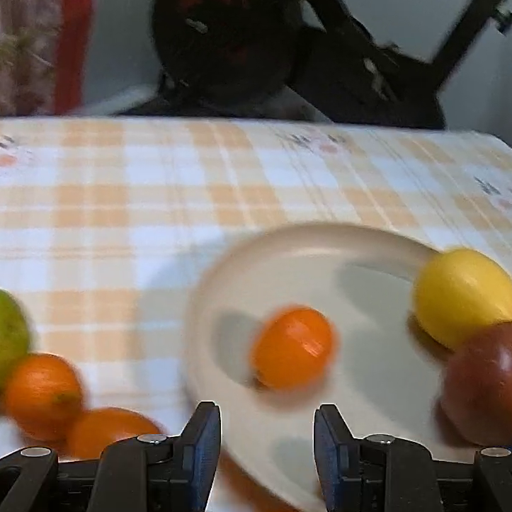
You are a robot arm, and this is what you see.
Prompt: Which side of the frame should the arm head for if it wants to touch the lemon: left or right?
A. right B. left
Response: A.

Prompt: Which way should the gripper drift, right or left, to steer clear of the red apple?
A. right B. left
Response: B.

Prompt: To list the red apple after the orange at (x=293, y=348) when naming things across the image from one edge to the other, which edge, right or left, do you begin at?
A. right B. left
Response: B.

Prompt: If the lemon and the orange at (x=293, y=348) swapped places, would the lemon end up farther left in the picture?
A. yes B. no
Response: A.

